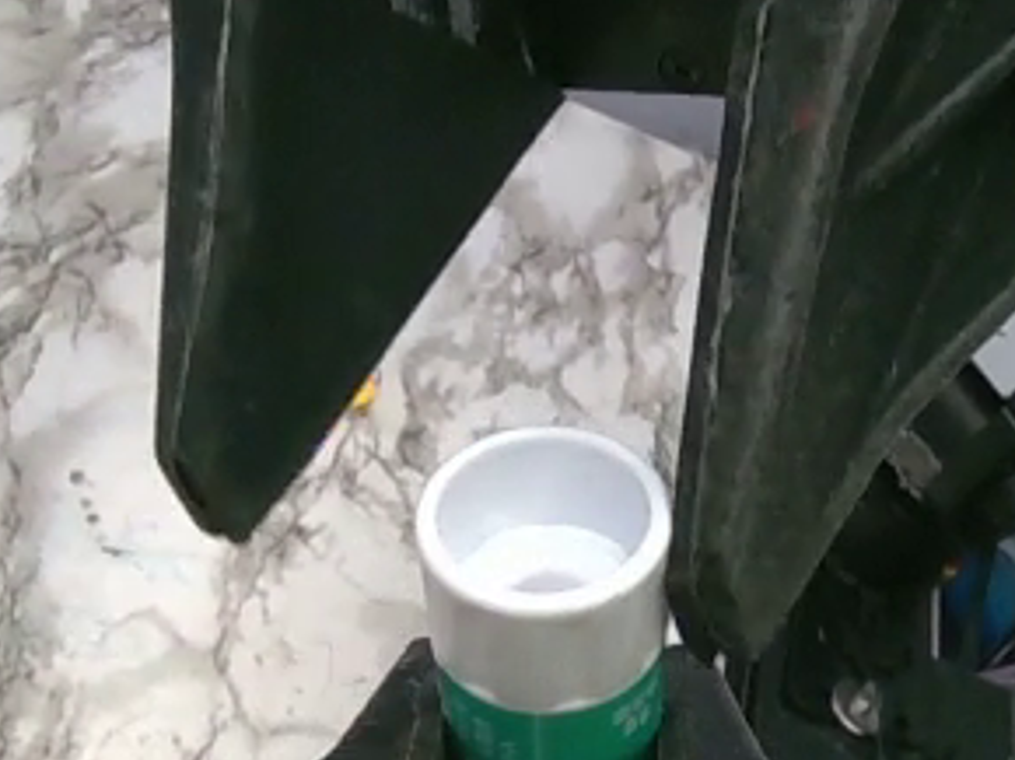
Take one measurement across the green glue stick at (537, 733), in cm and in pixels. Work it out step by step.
Actual size ≈ 1.7 cm
Edge pixels: (453, 733), (656, 733)
Apparent size = 656 - 453 = 203 px
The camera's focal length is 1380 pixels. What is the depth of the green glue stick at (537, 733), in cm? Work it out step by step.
Distance = focal length * actual size / apparent size = 1380 * 1.7 / 203 = 11.6 cm
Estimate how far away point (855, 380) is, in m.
0.122
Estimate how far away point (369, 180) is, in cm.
14.0
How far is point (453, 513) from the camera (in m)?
0.107
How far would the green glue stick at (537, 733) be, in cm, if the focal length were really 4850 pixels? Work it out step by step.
Distance = focal length * actual size / apparent size = 4850 * 1.7 / 203 = 40.6 cm
